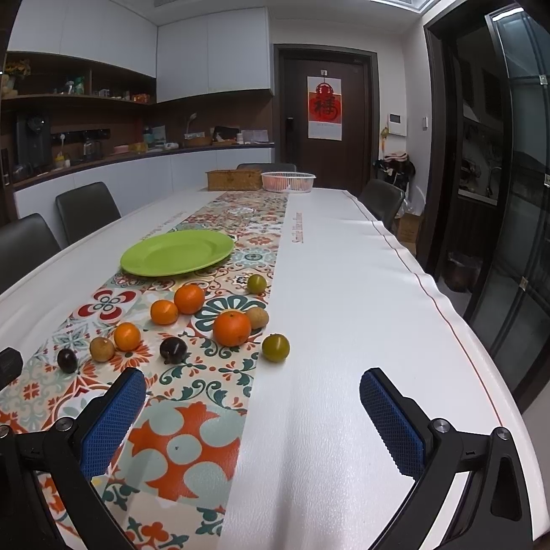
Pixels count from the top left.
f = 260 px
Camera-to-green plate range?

about 19.6 inches

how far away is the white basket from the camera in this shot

about 42.7 inches

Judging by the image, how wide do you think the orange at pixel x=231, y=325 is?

about 1.6 inches

